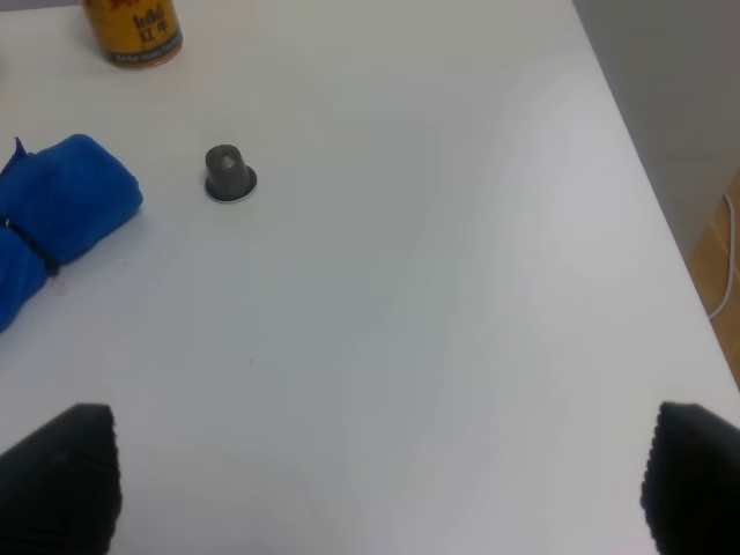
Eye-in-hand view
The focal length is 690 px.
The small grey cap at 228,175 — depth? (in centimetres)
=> 45.9 cm from the camera.
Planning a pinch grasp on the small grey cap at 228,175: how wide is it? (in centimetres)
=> It's about 3.5 cm across.
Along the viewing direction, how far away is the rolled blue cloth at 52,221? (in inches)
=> 16.4 in from the camera.
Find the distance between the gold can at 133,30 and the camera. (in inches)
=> The camera is 20.7 in from the gold can at 133,30.
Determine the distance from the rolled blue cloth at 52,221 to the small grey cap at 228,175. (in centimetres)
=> About 10.9 cm, straight-line.
